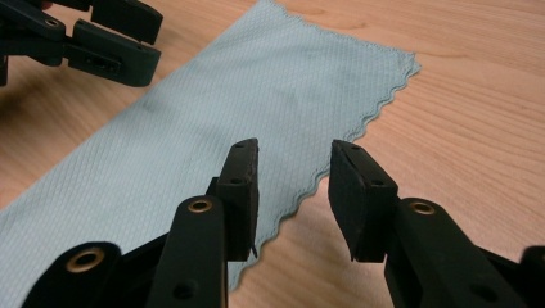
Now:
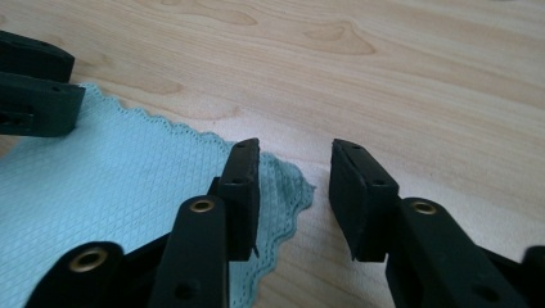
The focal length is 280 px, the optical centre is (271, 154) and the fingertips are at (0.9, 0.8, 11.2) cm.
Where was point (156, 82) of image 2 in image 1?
[306, 8]
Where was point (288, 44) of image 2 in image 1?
out of view
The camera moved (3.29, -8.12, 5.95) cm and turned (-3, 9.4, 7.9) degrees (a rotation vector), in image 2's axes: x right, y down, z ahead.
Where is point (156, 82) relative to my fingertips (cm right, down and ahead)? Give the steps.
Same point in image 1: (306, 8)
Lens distortion: small
Corrected for the turn = (306, 8) rotated by (3, -9.4, -7.9) degrees = (238, -11)
Shift in y = -11 − 82 = -93 px
Pixels from centre = -11 − 154 = -165 px
Depth = (focal length × move down − pixels from centre × move ahead) / shift = (280 × (-8.12) − (-165) × 5.95) / (-93) = (-2273.6 − (-981.75)) / (-93) = -1291.85 / (-93) = 13.9 cm
Right of the camera = (x − centre x) × depth / focal length = (156 − 271) × 13.9 / 280 = -5.7 cm
Down from the camera = (y − centre y) × depth / focal length = (82 − 154) × 13.9 / 280 = -3.6 cm
Offset = (right, down, depth) − fingertips = (-5.7, -3.6, 13.9) − (0.9, 0.8, 11.2) = (-6.6, -4.4, 2.7) cm
Between the fingers? no
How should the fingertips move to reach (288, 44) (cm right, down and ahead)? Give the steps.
Same point in image 1: out of view, so can't triangulate
Depth by eye ≈ 14.8 cm
Right of the camera = (x − centre x) × depth / focal length = (288 − 271) × 14.8 / 280 = 0.9 cm
Down from the camera = (y − centre y) × depth / focal length = (44 − 154) × 14.8 / 280 = -5.8 cm
Offset = (right, down, depth) − fingertips = (0.9, -5.8, 14.8) − (0.9, 0.8, 11.2) = (0.0, -6.6, 3.6) cm
Between the fingers? no
